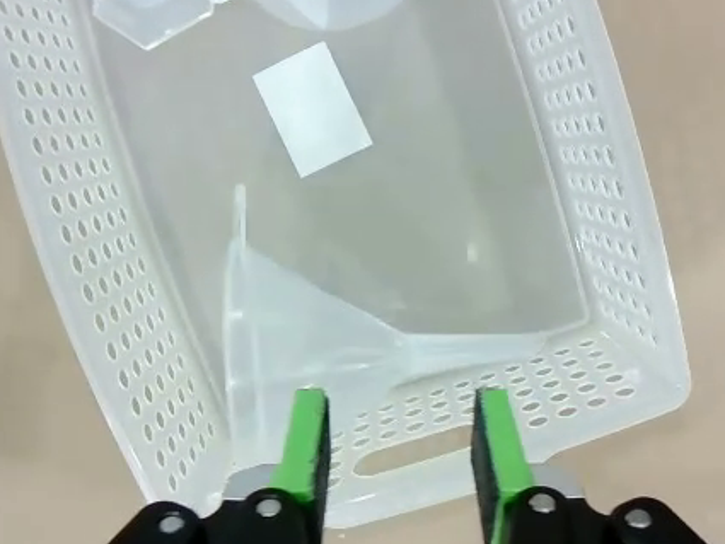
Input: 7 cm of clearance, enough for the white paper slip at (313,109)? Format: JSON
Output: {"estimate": true}
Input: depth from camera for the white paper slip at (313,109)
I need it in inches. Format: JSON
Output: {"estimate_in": 10.5}
